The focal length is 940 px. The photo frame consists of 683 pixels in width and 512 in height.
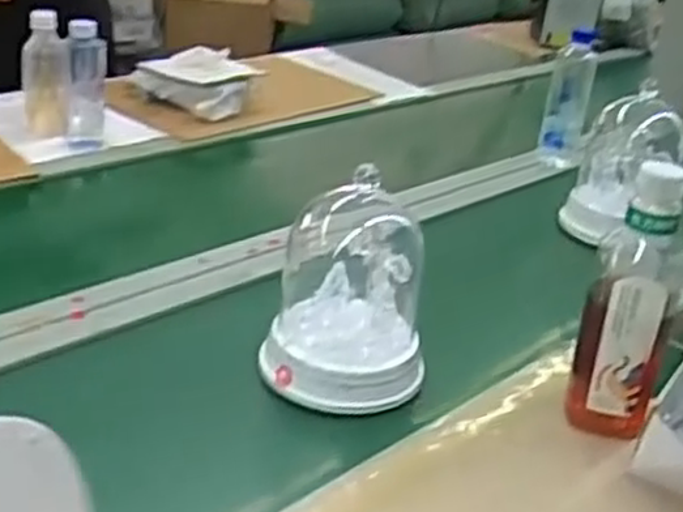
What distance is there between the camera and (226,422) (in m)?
0.909

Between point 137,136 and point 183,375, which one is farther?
point 137,136

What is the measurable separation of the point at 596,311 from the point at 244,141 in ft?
2.954

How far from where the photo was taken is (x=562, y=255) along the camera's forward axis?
158.5 centimetres

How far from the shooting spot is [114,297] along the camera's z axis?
3.249 feet

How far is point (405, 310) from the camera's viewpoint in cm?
89.2

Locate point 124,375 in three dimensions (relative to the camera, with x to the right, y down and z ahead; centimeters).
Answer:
(-20.7, 11.4, 91.0)

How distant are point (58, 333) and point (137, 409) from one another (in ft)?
0.352

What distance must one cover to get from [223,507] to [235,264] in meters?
0.278

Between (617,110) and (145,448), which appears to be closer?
(145,448)

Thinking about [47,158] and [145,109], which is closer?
[47,158]

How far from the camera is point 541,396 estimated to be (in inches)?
35.33

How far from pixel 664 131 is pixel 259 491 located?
2.573 ft

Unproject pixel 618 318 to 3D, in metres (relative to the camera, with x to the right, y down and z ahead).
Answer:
(0.239, 0.053, 0.807)

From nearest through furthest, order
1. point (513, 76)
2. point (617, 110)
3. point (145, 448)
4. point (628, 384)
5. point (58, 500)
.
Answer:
point (58, 500), point (628, 384), point (145, 448), point (617, 110), point (513, 76)

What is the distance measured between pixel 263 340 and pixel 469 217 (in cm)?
87.1

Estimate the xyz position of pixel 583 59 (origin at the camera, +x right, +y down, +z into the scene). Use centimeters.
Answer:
(37.7, -30.7, 146.3)

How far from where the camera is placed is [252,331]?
946mm

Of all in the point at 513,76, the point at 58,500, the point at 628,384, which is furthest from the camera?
the point at 513,76

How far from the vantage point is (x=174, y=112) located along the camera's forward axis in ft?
5.155

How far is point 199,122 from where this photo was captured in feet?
5.085

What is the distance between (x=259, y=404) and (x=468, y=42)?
5.410 ft

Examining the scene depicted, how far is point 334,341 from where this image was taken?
88.4cm
